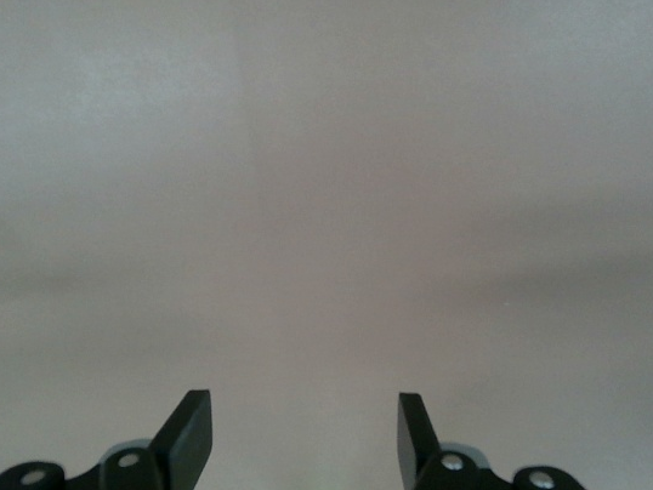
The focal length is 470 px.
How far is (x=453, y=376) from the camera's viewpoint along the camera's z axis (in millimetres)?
587

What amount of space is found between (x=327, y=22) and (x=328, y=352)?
38.2 cm

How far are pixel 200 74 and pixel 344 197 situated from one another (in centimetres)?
20.6

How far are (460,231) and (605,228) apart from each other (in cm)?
16.5

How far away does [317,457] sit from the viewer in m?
0.632

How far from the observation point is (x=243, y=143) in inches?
20.80

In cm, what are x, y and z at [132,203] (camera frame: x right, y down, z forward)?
(-22.7, -4.9, 55.5)

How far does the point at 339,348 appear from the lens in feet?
1.926

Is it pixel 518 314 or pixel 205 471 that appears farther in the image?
pixel 205 471

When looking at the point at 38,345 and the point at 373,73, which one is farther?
the point at 38,345

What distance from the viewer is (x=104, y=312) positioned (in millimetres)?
595

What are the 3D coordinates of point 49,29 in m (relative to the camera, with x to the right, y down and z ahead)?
(-0.301, -0.234, 0.511)

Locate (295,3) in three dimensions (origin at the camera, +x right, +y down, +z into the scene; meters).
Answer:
(-0.032, -0.253, 0.487)

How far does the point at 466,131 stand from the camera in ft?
1.670

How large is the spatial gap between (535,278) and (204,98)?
1.417ft

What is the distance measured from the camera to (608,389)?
22.77 inches

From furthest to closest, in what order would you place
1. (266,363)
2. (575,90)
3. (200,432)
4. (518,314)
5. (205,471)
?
(205,471)
(266,363)
(518,314)
(575,90)
(200,432)

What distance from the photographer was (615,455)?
0.602m

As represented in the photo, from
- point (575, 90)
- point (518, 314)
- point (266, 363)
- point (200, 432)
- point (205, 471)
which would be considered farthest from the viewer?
point (205, 471)

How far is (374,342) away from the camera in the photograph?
1.910ft

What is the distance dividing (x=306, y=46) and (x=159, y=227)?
26.7cm

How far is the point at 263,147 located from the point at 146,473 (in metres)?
0.449

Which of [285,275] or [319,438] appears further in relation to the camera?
[319,438]
